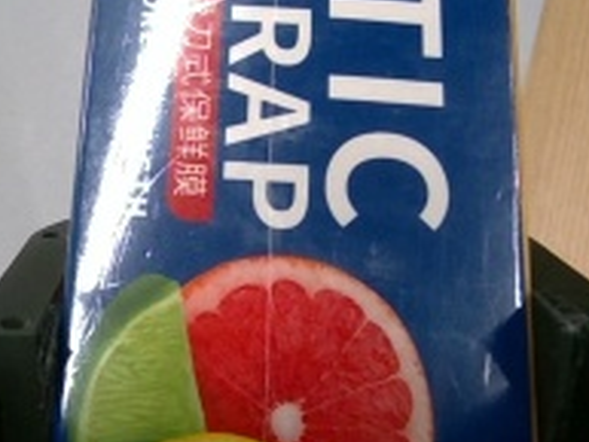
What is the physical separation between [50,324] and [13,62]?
5.98 inches

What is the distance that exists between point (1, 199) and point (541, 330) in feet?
0.521

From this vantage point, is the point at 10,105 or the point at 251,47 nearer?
the point at 251,47

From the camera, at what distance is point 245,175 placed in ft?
0.266

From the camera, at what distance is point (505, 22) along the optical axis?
9.2 centimetres

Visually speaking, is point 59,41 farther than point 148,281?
Yes

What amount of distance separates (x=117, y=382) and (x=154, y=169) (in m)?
0.026

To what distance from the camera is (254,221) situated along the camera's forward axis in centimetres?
7.9

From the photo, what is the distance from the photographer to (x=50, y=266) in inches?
3.37

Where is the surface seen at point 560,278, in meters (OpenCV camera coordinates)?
(0.033, 0.008, 0.089)

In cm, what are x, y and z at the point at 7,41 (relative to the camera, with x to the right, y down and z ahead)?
(-9.1, -5.7, 20.3)

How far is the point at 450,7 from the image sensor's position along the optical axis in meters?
0.091

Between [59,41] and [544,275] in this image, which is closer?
[544,275]

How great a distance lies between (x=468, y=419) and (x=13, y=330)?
5.3cm

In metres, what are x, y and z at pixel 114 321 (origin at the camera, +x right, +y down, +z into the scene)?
(-0.021, 0.012, 0.075)

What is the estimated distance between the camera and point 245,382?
0.243 feet

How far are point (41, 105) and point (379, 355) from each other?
0.159m

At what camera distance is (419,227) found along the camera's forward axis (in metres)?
0.083

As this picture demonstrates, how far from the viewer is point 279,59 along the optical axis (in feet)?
0.283

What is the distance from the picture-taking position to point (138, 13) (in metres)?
0.086
